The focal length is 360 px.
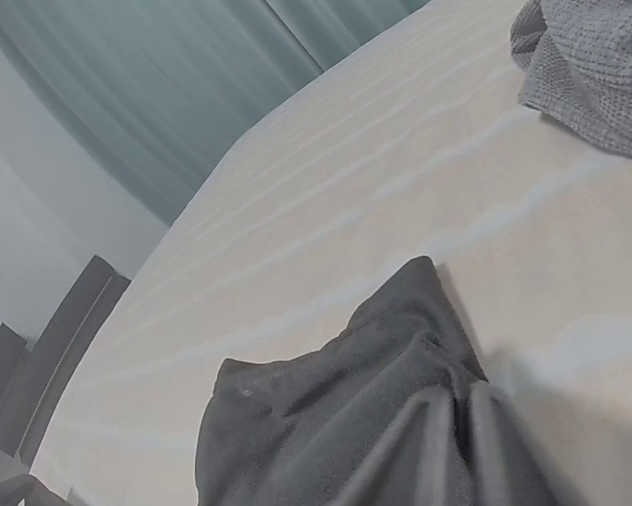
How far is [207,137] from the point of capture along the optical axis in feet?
6.219

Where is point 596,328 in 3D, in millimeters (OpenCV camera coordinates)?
(84, 27, 89)

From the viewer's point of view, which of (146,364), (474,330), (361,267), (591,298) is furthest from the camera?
(146,364)

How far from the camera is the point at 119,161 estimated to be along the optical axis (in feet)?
7.460

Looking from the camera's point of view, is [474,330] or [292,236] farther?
[292,236]

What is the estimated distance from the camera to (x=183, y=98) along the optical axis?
1761 mm

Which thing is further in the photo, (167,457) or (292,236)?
(292,236)

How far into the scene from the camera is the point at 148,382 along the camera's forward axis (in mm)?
378

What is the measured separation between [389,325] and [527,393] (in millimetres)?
60

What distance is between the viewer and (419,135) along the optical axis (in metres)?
0.266

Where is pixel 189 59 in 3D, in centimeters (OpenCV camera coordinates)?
(-63.3, -84.4, 158.1)

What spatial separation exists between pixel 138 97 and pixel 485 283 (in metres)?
2.156

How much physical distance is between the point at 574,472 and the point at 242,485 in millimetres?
135

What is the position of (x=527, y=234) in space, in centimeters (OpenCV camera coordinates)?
(8.6, -0.6, 13.1)

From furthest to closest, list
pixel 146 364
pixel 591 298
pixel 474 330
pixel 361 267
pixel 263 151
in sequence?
pixel 263 151, pixel 146 364, pixel 361 267, pixel 474 330, pixel 591 298

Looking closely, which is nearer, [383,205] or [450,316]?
[450,316]

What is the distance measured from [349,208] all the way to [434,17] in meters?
0.546

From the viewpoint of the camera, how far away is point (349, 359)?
0.491 feet

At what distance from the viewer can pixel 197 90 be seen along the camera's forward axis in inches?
66.86

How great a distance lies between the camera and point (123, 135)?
2091 millimetres

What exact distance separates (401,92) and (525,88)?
0.813ft

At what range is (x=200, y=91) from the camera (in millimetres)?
1697

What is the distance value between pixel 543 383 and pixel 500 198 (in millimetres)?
94
